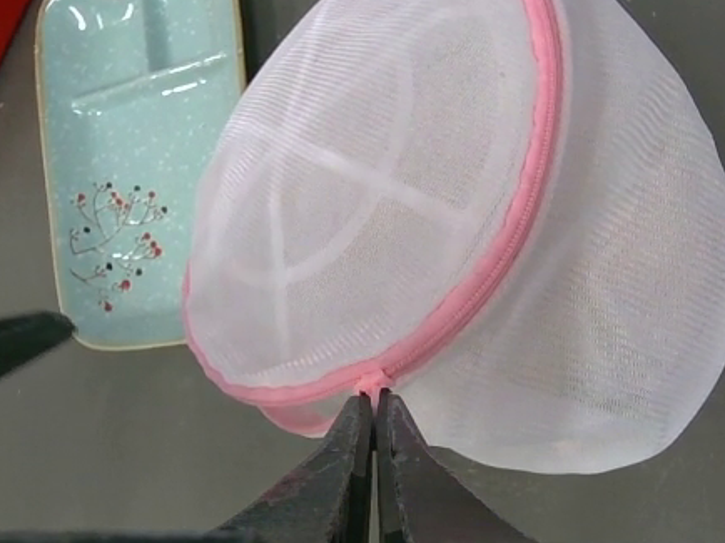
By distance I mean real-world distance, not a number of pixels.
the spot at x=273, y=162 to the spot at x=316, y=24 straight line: 2 in.
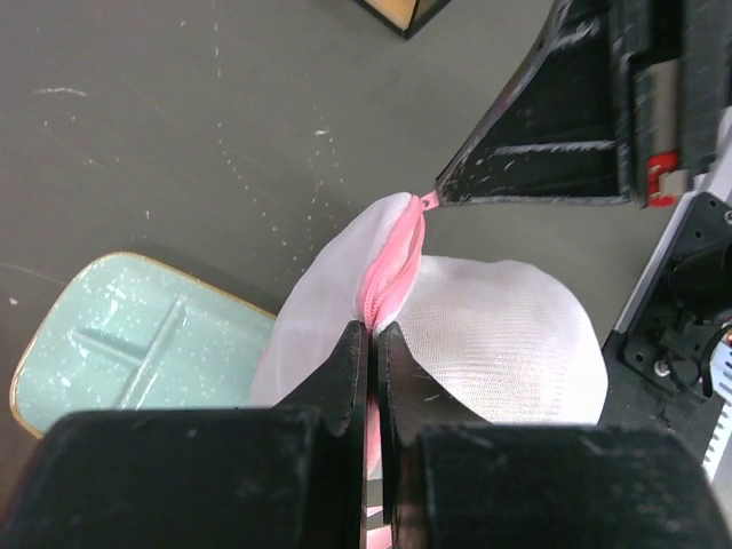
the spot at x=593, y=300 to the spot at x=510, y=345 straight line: 10 in.
